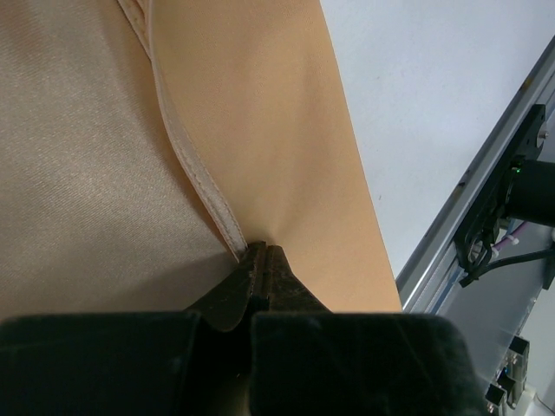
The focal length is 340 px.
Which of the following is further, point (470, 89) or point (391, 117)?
point (470, 89)

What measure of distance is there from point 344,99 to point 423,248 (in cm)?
17.7

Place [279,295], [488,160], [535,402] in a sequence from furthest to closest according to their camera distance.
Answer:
1. [535,402]
2. [488,160]
3. [279,295]

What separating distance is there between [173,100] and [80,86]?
27 mm

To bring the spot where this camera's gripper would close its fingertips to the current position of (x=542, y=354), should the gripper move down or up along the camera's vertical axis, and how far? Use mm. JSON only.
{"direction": "down", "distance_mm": 322}

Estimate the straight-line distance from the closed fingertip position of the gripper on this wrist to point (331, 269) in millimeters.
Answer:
52

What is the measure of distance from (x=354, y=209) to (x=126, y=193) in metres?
0.118

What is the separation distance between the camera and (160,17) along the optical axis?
99mm

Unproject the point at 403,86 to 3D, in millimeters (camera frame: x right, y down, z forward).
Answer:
(72, -74, 197)

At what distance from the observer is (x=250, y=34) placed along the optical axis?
119 mm

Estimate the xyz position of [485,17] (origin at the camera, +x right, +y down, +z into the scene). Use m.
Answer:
(0.148, -0.141, 0.242)

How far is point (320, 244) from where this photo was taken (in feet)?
0.567

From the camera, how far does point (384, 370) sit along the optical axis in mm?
31

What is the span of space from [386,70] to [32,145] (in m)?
0.165

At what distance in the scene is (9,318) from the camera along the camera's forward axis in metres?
0.095

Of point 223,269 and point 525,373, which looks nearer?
point 223,269

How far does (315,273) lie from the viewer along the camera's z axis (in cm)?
17.8

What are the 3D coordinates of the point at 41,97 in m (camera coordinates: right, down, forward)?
(-0.062, -0.030, 0.086)

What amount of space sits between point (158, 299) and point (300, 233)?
7.0 cm

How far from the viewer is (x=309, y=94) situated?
0.469 ft

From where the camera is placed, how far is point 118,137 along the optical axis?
101 millimetres

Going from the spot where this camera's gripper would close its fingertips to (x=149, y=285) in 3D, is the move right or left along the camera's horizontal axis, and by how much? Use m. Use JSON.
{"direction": "left", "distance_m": 0.041}

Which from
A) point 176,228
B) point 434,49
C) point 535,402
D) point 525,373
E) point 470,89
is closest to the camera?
point 176,228

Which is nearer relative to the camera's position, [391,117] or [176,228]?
[176,228]

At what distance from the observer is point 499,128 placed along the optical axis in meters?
0.325

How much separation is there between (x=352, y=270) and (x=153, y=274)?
0.118 metres

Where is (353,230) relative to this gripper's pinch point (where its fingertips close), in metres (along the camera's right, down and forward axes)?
(0.047, -0.006, 0.039)
